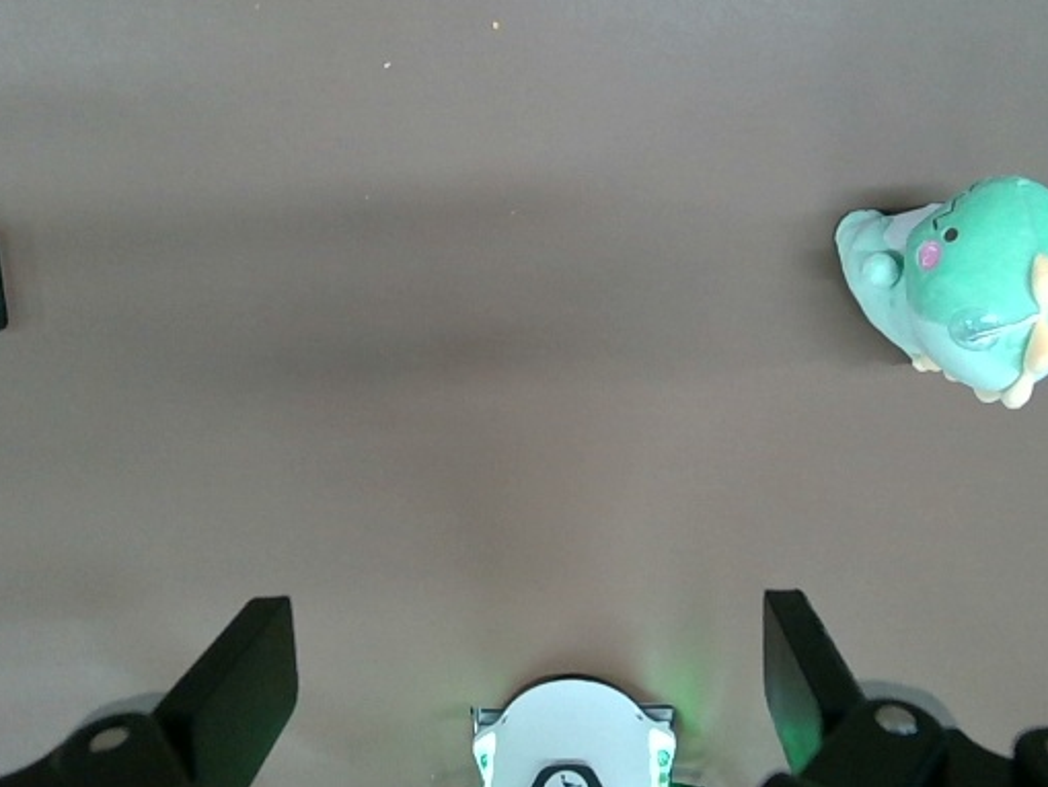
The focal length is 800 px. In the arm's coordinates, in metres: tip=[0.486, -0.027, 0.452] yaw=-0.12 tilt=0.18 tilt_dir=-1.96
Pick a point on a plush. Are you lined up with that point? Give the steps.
Plush: at (981, 282)
Going straight down, the gripper lands at: (590, 223)
Gap right in the image: about 0.220 m
Gap up in the image: about -0.004 m
Image right, in the arm's axes = (cos(yaw), sin(yaw)) = (cos(-0.12), sin(-0.12)) = (0.993, -0.120)
Image up, in the arm's axes = (-sin(yaw), cos(yaw)) = (0.120, 0.993)
Move = gap right * image right + gap up * image up = 0.220 * (0.993, -0.120) + (-0.004) * (0.120, 0.993) = (0.218, -0.030) m
Target = tip + move = (0.486, -0.027) + (0.218, -0.030) = (0.704, -0.057) m
Distance to move = sqrt(0.218^2 + (-0.030)^2) = 0.220 m
Lined up (within 0.02 m)? 0.220 >= 0.02, so no
